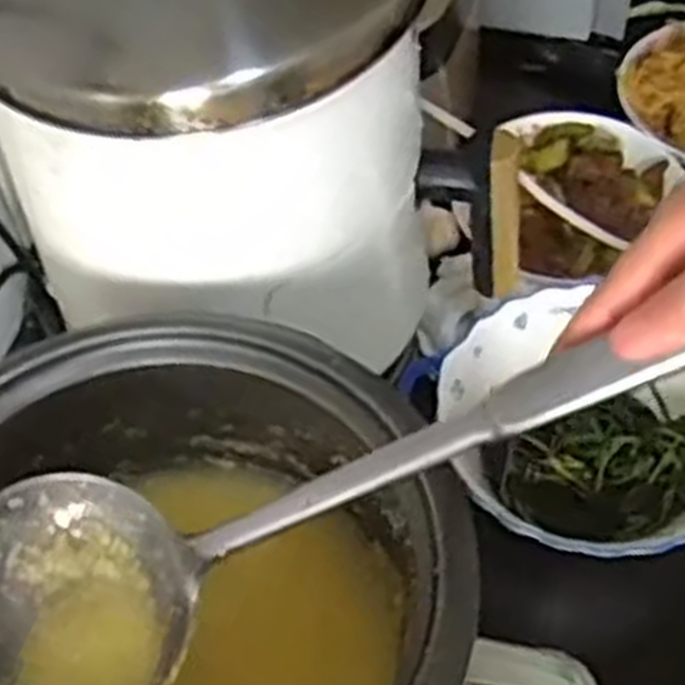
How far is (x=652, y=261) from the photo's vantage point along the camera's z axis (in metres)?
0.375

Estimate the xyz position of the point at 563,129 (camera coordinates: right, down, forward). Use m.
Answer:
(0.185, -0.177, 0.944)

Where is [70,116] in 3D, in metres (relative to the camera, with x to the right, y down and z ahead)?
(-0.120, -0.099, 0.490)

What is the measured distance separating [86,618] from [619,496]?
0.361 m

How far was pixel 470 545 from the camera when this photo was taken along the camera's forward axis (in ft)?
1.553

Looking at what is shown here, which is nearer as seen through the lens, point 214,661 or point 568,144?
point 214,661

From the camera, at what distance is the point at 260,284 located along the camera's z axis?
0.590 m

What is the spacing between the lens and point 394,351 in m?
0.743

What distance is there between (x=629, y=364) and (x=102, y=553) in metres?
0.258

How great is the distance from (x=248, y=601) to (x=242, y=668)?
0.130ft

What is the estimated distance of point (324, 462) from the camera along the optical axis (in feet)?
1.919

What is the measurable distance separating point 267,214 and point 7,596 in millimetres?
246

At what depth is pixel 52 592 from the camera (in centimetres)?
49.8

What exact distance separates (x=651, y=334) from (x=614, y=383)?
0.025 m

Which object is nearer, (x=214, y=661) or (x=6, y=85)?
(x=6, y=85)

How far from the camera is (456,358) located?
2.449ft

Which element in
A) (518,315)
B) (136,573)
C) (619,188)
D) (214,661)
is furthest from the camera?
(619,188)

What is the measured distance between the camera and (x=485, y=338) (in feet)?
2.484

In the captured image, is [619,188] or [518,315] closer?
[518,315]

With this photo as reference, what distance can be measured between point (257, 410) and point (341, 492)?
145mm

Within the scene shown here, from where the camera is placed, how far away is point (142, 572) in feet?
1.639

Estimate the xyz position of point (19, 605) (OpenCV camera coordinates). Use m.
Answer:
(-0.146, 0.119, 0.492)

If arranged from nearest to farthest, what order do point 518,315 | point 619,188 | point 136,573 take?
point 136,573 → point 518,315 → point 619,188
